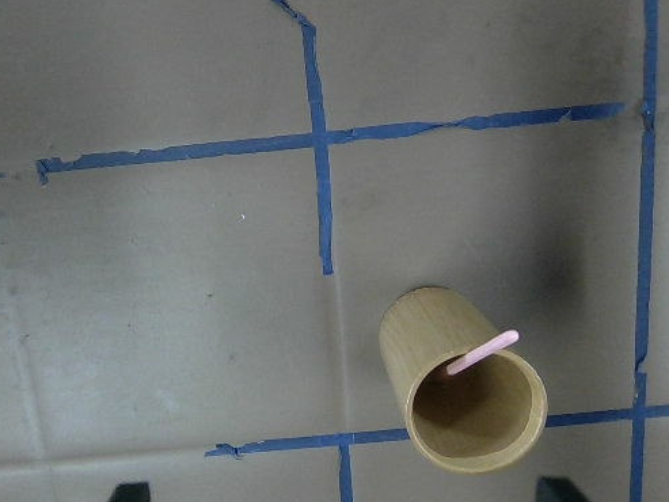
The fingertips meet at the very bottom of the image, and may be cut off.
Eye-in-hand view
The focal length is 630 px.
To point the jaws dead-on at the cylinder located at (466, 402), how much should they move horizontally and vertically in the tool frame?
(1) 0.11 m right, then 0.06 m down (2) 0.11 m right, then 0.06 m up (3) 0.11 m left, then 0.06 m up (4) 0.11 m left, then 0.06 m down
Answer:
(1)
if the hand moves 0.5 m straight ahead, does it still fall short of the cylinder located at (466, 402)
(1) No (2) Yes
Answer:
(1)
